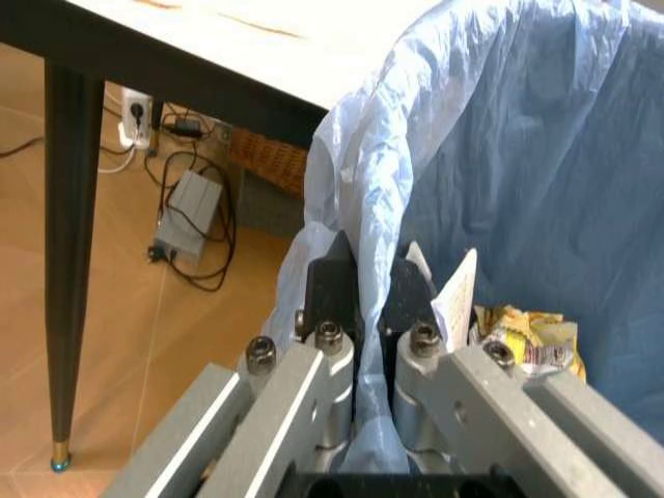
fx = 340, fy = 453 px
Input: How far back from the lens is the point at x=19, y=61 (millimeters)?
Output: 1121mm
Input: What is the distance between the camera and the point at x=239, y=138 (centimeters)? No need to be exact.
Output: 103cm
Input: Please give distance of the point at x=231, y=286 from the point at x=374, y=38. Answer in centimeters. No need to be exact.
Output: 82cm
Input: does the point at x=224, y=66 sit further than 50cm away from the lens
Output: nope
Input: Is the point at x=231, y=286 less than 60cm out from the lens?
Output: nope
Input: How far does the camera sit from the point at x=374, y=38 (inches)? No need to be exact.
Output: 13in
